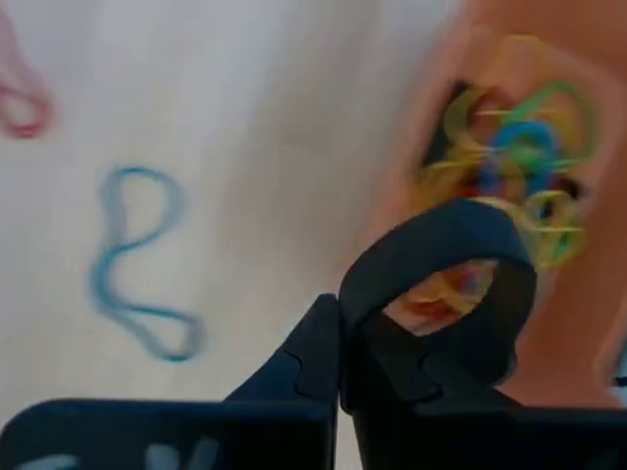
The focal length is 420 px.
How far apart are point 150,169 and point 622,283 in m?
0.25

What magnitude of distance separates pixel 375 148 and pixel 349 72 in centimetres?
4.3

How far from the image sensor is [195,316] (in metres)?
0.24

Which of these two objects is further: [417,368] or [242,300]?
[242,300]

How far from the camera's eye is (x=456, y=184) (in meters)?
0.23

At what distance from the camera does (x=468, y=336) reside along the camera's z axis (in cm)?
12.0

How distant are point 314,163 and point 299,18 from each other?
0.253 feet

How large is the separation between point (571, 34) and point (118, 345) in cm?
29.9

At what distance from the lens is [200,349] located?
0.816 ft

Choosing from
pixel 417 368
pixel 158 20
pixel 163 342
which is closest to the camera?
pixel 417 368

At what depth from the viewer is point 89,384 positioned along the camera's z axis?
24.6 centimetres

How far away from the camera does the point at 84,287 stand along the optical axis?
23.7 cm

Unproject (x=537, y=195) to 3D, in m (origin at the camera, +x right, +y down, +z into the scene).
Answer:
(0.111, -0.020, 0.217)

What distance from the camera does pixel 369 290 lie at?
0.09 m

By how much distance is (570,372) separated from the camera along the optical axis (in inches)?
8.90

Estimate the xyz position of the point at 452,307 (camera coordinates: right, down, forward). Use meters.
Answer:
(0.078, 0.041, 0.244)

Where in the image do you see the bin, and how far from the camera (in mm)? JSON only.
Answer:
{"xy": [581, 313], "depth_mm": 232}
